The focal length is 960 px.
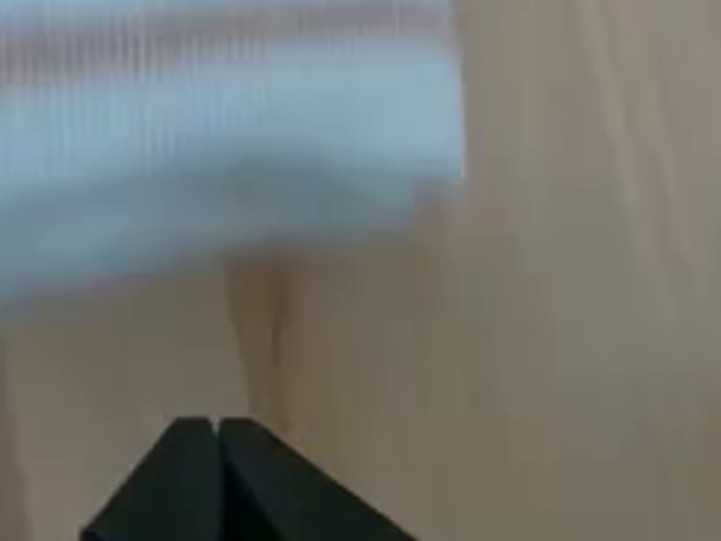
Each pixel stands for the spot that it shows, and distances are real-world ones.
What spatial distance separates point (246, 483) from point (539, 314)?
6.5 cm

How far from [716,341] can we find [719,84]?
3.4 centimetres

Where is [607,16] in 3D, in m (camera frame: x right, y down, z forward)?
(0.032, -0.034, 0.141)

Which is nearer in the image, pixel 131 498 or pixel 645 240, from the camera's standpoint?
pixel 131 498

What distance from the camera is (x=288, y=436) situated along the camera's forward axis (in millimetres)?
140

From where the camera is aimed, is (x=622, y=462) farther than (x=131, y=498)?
Yes

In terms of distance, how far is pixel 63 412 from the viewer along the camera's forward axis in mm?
141

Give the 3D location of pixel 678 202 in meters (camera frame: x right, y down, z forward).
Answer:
(0.040, -0.009, 0.140)

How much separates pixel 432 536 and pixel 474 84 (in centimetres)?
6.3

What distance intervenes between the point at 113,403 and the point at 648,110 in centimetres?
8.5

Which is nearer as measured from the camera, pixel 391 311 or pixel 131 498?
pixel 131 498

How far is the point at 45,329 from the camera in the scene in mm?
142

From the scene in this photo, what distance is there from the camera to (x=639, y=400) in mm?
139

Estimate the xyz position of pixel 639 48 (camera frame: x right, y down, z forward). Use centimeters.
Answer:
(3.6, -3.0, 14.0)

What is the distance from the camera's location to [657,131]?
0.459 ft

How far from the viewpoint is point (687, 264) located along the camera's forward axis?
0.457 ft

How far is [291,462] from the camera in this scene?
0.303 ft

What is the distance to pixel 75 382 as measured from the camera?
142mm

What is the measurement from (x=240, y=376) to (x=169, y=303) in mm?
15

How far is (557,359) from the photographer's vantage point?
14.0cm

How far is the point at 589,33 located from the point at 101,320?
8.0 cm
